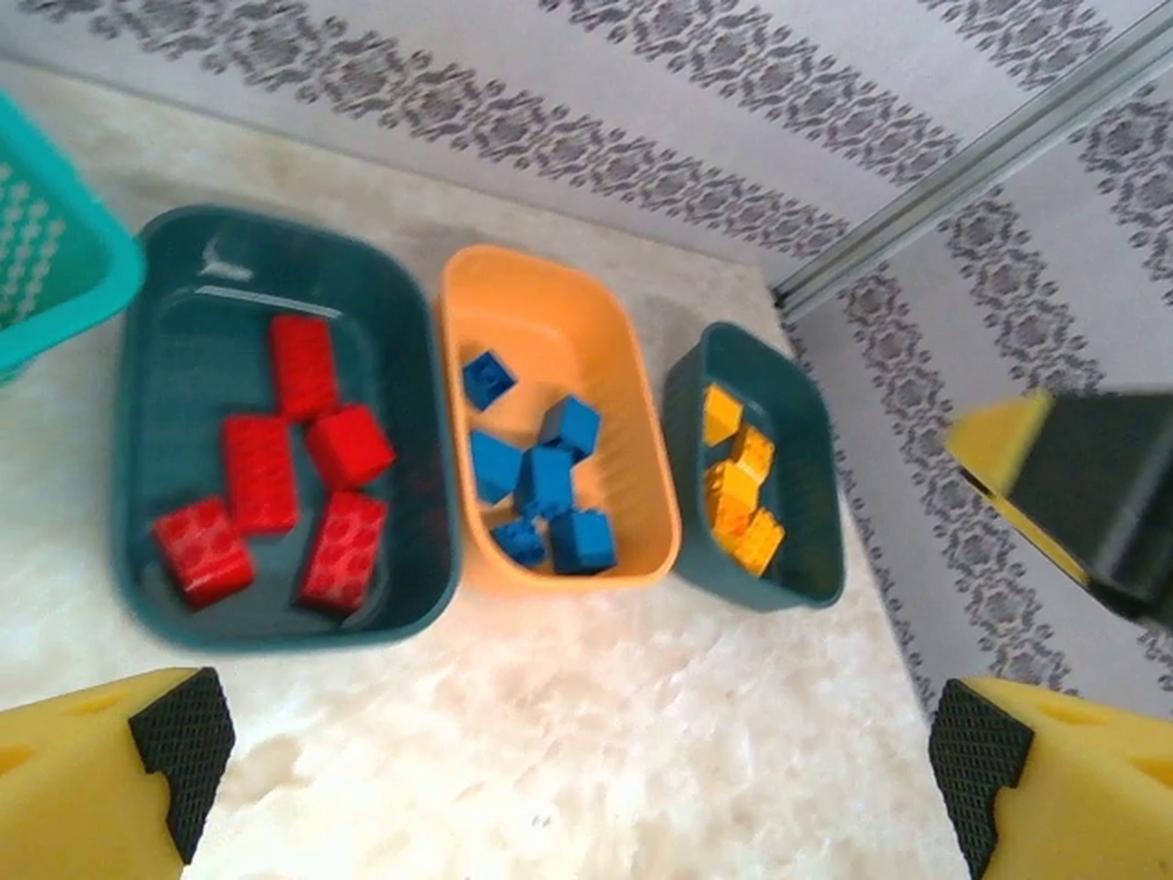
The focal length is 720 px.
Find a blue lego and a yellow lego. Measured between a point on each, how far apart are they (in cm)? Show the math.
Blue lego: pixel (572, 422), depth: about 52.5 cm
Yellow lego: pixel (723, 407), depth: about 63.9 cm
Gap in the image plane: about 13.4 cm
Depth gap = 63.9 - 52.5 = 11.4 cm
Total distance = sqrt(gap in the image plane^2 + depth gap^2) = sqrt(13.4^2 + 11.4^2) = 17.6 cm
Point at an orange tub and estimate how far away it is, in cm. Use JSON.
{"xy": [552, 321], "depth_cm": 58.1}
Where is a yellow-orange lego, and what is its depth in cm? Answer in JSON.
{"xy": [759, 541], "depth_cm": 60.7}
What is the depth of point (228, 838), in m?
0.334
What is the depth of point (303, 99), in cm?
50.3
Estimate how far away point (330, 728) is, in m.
0.380
